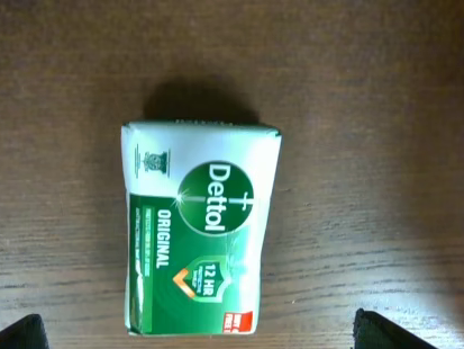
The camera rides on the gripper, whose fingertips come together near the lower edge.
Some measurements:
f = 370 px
To aim the arm at the green Dettol soap pack at 199,164, jog it 0.0 in left and 1.1 in up.
The camera is separated from the green Dettol soap pack at 199,164 by 5.0 in.
